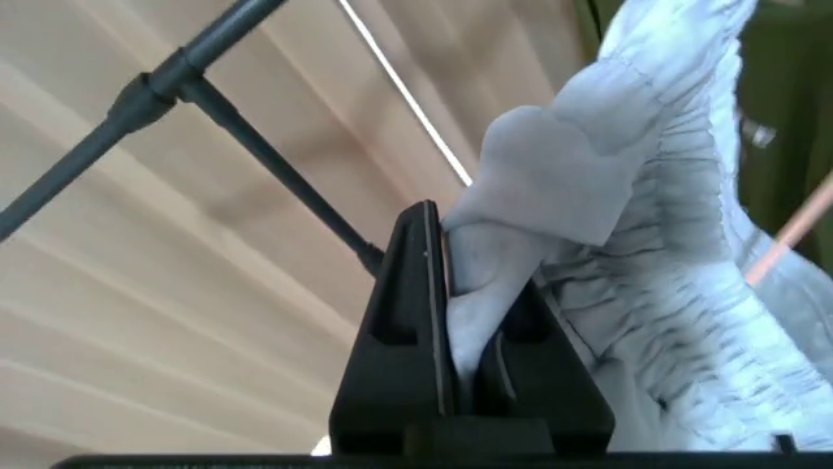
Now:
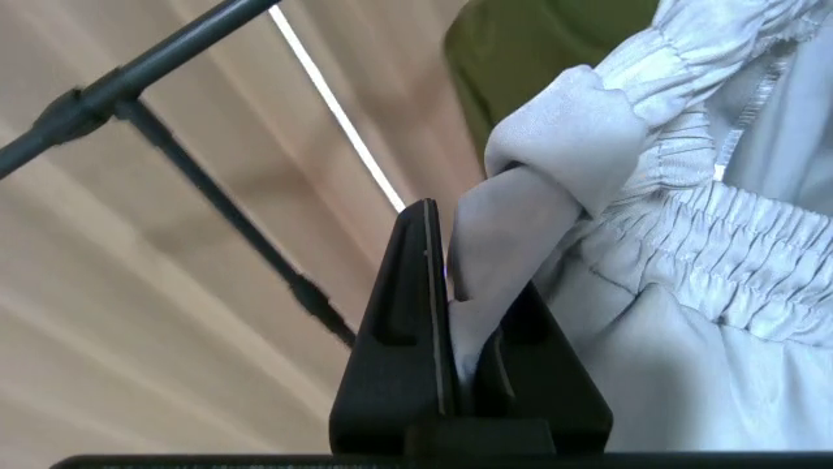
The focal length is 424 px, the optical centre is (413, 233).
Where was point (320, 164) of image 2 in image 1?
[373, 126]
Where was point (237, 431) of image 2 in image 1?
[307, 385]
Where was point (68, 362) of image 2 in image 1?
[153, 329]
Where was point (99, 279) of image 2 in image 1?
[172, 253]
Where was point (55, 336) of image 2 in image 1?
[140, 307]
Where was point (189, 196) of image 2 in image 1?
[247, 168]
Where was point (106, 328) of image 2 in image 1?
[182, 298]
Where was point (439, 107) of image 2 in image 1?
[494, 54]
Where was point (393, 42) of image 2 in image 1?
out of view
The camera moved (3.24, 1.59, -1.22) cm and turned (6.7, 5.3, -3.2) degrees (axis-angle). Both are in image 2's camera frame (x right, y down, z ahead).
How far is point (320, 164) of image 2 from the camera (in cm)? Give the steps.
In image 1: (373, 126)
Lens distortion: small
With the camera's turn undone = (373, 126) rotated by (-6.7, -5.3, 3.2) degrees = (339, 173)
Parallax in x = 339 − 320 = 19 px
Pixels from centre = 339 − 413 = -74 px
Depth = (focal length × move right − pixels from centre × move ahead) ÷ parallax = (424 × 3.24 − (-74) × (-1.22)) ÷ 19 = (1373.76 − 90.28) ÷ 19 = 1283.48 ÷ 19 = 67.6 cm
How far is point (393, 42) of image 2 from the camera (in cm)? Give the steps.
In image 1: out of view, so can't triangulate
Estimated depth ≈ 59.5 cm
